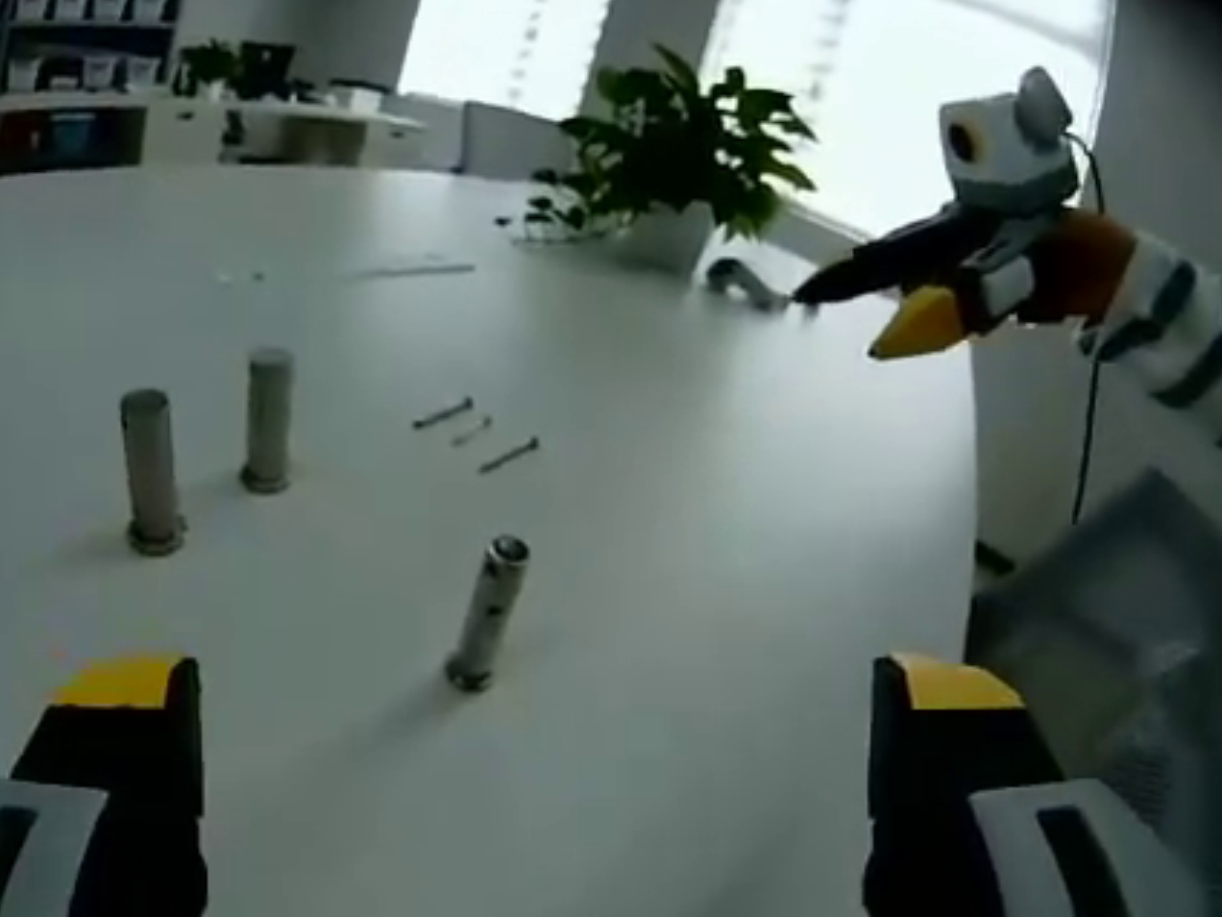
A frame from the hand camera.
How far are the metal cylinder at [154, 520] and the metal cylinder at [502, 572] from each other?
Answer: That's roughly 140mm.
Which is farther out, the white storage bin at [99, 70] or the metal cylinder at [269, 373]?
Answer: The white storage bin is the farther one.
